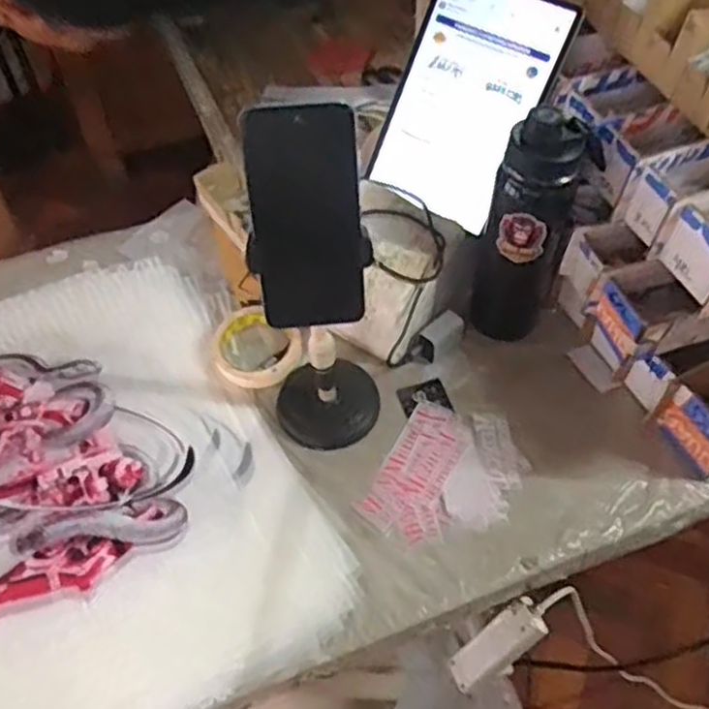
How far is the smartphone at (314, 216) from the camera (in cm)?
51.7
